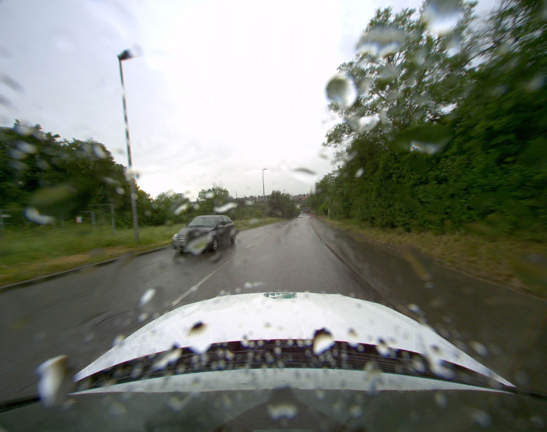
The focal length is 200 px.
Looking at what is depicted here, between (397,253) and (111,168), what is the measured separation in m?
27.0

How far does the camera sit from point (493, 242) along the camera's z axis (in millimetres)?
4881

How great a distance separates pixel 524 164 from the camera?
15.1 feet

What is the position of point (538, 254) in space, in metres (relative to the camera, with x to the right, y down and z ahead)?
(4.94, 0.75, 3.87)

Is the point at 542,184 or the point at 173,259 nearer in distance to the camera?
the point at 542,184

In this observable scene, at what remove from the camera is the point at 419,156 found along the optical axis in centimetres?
731

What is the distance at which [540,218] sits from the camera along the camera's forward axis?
4144 millimetres

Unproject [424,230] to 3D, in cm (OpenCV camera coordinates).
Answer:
(545, 56, 761)

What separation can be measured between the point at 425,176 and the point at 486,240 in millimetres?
3107

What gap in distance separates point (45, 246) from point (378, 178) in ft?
44.8

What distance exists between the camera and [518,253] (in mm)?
4142

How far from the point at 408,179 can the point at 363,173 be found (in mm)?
4592

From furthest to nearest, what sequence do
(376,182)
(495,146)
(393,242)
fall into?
(376,182), (393,242), (495,146)

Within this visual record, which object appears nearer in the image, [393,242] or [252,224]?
[393,242]

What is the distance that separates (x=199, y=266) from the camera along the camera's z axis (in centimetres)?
887

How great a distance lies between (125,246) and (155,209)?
1247 inches

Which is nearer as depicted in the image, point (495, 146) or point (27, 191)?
point (495, 146)

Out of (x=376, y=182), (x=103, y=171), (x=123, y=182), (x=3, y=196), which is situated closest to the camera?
(x=376, y=182)

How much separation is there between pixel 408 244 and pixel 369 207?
5.28 m

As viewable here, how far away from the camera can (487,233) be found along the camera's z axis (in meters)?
5.14

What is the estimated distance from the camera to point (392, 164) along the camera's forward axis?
9.32m

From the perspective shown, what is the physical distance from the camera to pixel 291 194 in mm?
79639

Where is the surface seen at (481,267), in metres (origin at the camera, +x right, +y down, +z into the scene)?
(4.42, 1.13, 4.44)
